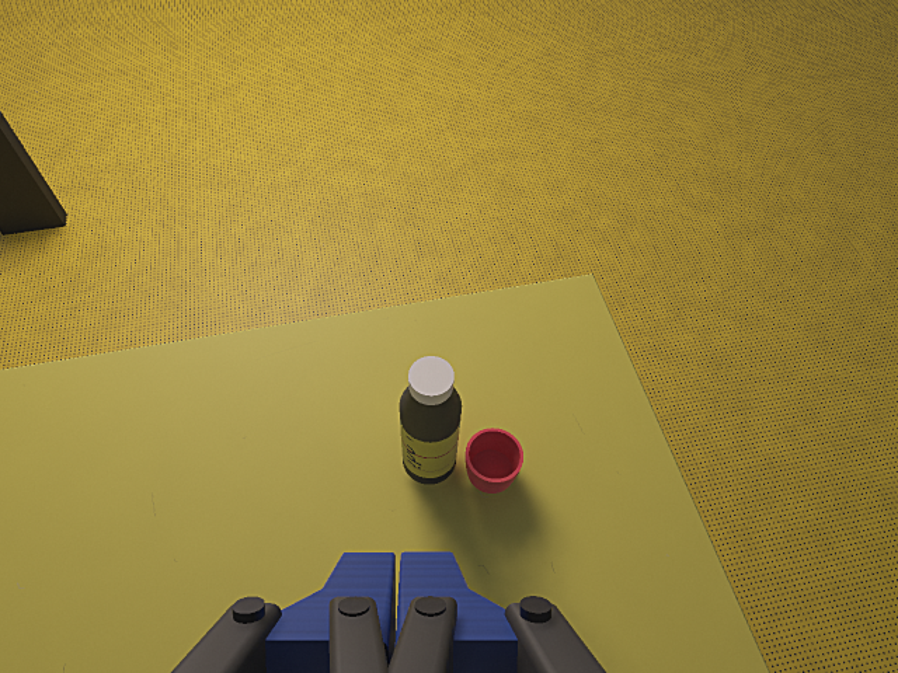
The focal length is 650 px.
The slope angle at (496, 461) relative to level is 0 deg.
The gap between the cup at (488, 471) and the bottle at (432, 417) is 7 mm.
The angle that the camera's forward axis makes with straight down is 33 deg.
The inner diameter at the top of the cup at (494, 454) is 40 mm.
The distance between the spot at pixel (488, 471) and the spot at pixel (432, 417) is 119 mm.
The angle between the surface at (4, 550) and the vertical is 90 deg.
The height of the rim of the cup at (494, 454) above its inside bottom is 30 mm.
